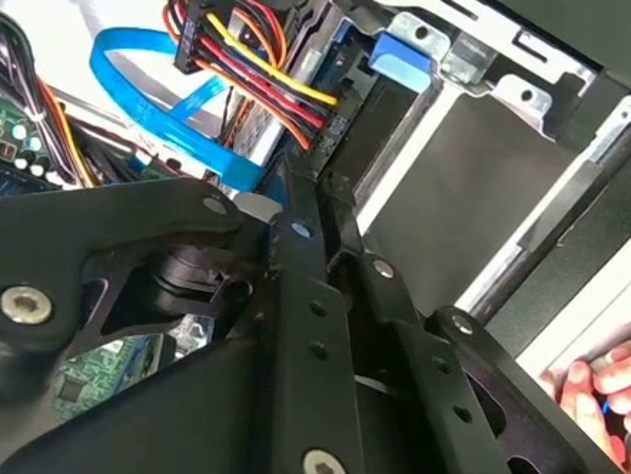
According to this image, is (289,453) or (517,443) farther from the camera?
(517,443)

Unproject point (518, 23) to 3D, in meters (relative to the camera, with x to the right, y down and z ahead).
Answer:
(0.050, -0.053, 0.143)

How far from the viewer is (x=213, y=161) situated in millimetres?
172

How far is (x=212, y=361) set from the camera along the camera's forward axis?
0.082 metres

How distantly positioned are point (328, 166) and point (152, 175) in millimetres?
132

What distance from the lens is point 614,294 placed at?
0.413 m

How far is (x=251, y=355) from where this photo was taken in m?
0.087

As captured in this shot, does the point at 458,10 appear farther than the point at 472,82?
No

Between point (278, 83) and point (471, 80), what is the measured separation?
0.056m

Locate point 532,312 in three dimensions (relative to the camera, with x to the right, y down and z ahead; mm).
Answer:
(68, 24, 183)

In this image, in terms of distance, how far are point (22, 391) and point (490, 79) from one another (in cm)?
14.3

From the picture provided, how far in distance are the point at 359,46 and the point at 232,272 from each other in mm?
81

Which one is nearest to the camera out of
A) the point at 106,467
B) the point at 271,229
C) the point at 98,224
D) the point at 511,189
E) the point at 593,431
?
the point at 106,467

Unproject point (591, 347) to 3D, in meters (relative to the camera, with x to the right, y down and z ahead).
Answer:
(0.204, 0.081, 0.437)

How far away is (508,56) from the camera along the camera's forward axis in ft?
0.489

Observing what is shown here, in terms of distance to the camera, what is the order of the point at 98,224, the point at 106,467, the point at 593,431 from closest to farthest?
the point at 106,467 < the point at 98,224 < the point at 593,431

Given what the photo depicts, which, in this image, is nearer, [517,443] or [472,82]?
[517,443]

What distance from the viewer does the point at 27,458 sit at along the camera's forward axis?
5.7 centimetres

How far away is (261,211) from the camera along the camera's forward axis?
131 mm

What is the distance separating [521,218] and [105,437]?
0.147 meters

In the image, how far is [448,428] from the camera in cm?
8.4

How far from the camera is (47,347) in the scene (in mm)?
66

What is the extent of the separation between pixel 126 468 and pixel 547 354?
0.427 metres
